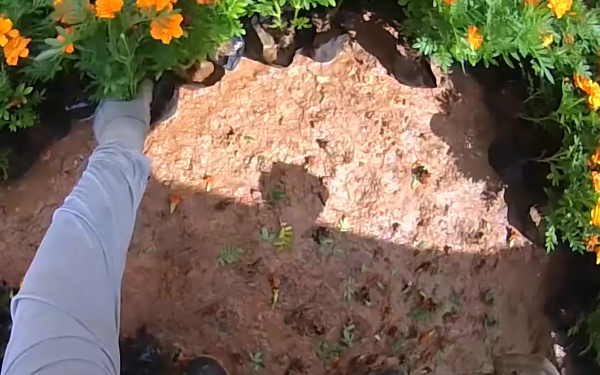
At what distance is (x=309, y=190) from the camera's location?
604 millimetres

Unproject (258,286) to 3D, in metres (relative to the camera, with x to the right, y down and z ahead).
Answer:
(-0.062, 0.152, 0.589)

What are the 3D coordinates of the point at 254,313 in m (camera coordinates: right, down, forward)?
(-0.068, 0.197, 0.591)

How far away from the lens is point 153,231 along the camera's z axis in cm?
56.8

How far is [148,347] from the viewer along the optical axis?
533 millimetres

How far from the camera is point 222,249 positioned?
57.7cm

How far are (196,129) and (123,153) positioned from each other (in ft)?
0.657

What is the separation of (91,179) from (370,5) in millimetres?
530

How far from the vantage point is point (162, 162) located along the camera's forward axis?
22.40 inches

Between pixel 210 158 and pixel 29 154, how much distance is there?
30.5 centimetres

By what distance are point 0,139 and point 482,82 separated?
0.835 meters

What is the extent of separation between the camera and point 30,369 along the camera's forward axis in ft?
0.592

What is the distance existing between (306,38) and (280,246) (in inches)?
12.38

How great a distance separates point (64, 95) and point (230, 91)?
26.3 cm

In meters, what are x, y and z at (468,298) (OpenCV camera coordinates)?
(0.323, 0.189, 0.658)

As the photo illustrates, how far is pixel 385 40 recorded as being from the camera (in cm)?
63.1

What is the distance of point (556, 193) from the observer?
21.31 inches

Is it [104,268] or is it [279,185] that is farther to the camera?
[279,185]

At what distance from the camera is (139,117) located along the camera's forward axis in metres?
0.442
